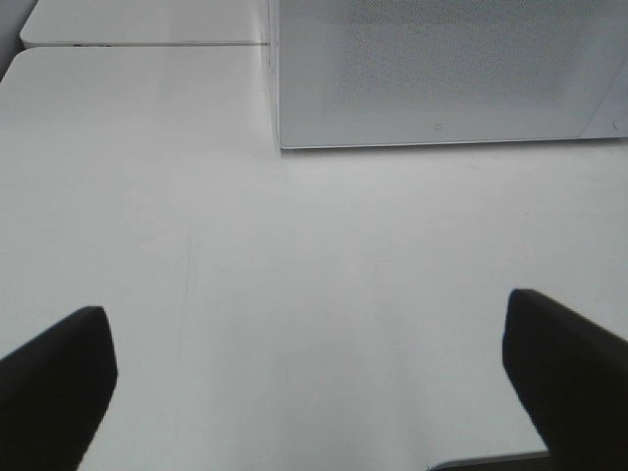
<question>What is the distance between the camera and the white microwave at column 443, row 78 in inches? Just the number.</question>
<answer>19.4</answer>
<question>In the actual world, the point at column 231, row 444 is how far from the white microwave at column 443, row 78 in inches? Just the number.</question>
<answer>15.1</answer>
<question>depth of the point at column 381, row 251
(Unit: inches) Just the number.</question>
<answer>18.3</answer>
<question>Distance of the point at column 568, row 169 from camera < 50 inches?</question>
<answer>Yes.</answer>
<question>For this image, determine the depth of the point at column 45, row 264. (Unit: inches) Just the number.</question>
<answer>17.5</answer>
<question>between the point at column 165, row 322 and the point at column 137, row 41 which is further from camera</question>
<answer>point at column 137, row 41</answer>
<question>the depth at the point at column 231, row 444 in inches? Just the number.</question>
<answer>13.6</answer>
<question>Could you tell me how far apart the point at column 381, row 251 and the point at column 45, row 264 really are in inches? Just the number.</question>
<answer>12.2</answer>
